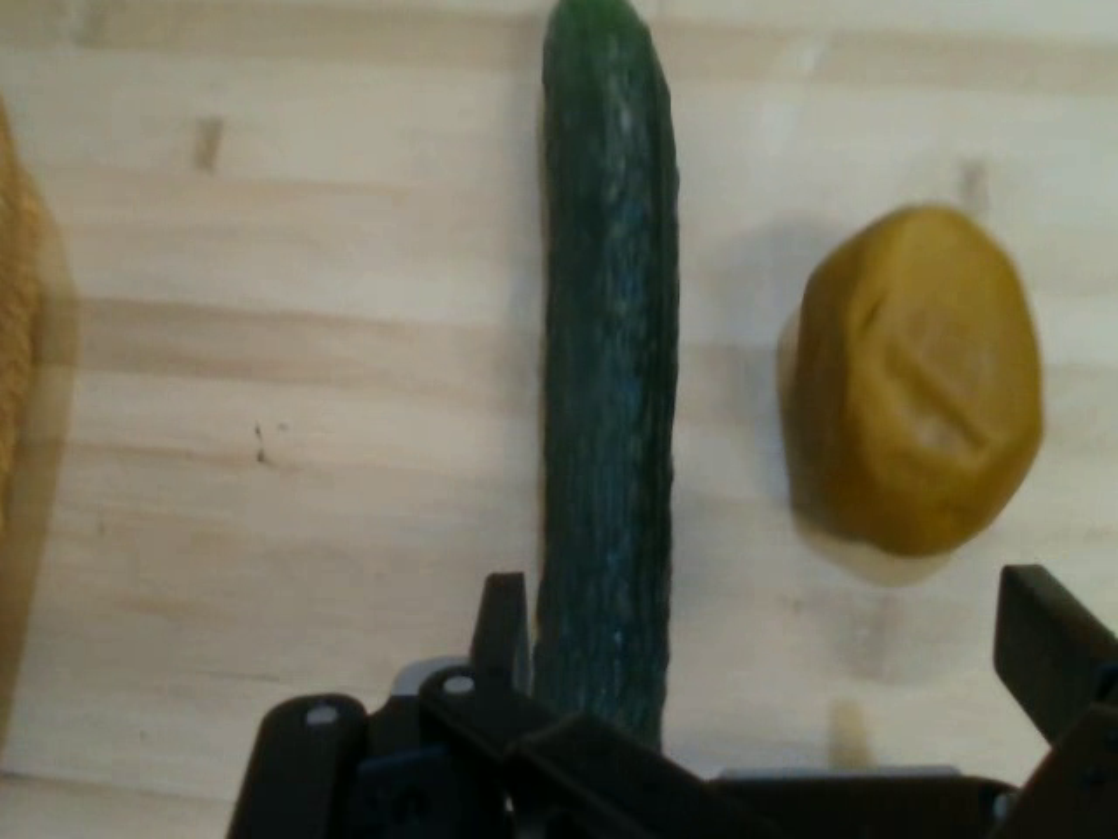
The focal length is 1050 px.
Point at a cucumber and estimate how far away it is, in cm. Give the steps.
Position in the image: (612, 179)
Edges: (543, 372), (676, 374)
Span in pixels = √((676 − 543)² + (374 − 372)²) = 133 px
Real span ≈ 3.6 cm
Distance from the camera = focal length × real span / span in pixels = 1050 × 3.6 / 133 = 28.4 cm
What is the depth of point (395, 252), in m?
0.33
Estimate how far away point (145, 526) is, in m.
0.30
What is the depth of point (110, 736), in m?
0.28
